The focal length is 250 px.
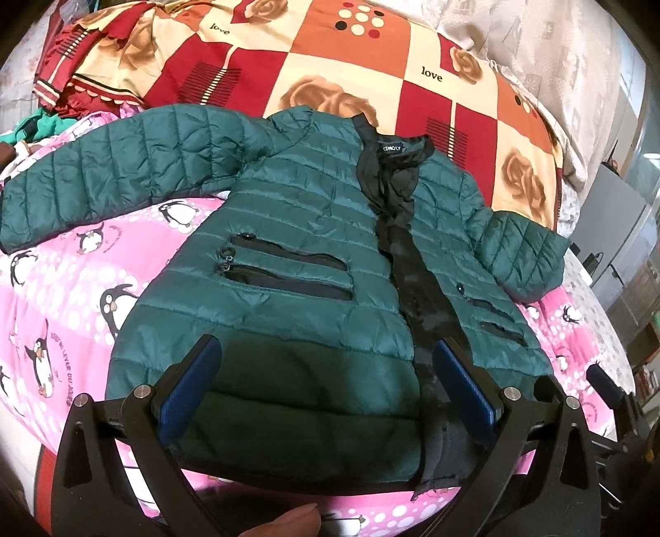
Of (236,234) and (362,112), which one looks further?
(362,112)

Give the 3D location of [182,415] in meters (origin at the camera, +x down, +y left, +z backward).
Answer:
(0.051, 0.051, -0.068)

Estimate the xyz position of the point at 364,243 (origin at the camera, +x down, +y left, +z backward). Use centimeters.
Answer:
(-3.0, -4.1, -28.1)

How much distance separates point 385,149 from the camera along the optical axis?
43.0 cm

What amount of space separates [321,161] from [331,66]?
276mm

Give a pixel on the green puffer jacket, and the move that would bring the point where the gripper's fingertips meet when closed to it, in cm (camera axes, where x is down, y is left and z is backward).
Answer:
(297, 298), offset (-1.5, 2.1, -5.2)

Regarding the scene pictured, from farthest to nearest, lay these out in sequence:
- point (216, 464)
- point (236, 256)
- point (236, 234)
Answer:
point (236, 234)
point (236, 256)
point (216, 464)

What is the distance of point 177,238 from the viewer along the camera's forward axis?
0.751 ft

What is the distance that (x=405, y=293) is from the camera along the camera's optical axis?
0.731 feet

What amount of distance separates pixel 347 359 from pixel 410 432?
0.063 metres

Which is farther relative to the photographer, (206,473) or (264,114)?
(264,114)

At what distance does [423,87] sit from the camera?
0.438 m

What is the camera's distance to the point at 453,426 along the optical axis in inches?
4.93

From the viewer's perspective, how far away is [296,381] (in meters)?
0.134

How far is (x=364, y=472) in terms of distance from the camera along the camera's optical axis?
107 millimetres

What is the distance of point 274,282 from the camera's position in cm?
19.1

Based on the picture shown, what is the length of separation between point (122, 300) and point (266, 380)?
0.141 metres

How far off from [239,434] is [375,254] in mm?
214

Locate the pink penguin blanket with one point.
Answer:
[62, 313]
